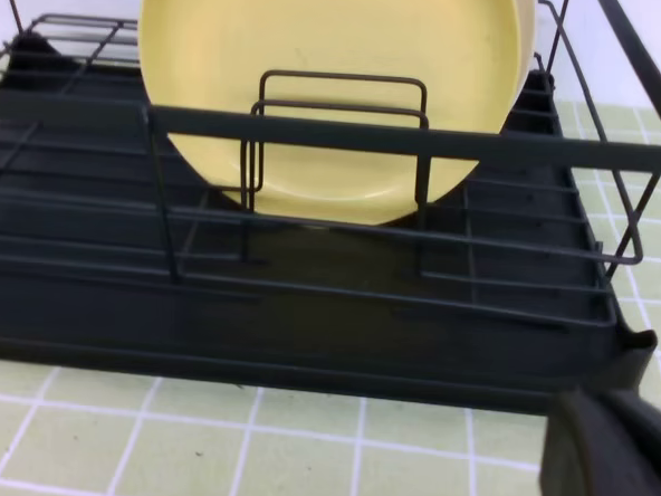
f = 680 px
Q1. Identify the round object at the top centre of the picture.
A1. It is a pale yellow dish, such as a plate or bowl, standing upright in the rack.

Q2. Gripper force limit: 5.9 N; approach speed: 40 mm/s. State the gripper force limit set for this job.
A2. 5.9 N

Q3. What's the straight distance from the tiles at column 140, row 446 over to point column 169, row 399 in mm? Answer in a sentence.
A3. Measured point to point, the tiles at column 140, row 446 and point column 169, row 399 are 26 mm apart.

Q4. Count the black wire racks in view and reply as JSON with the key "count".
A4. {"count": 1}

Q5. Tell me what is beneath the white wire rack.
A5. The rack is black, on a tiled surface.

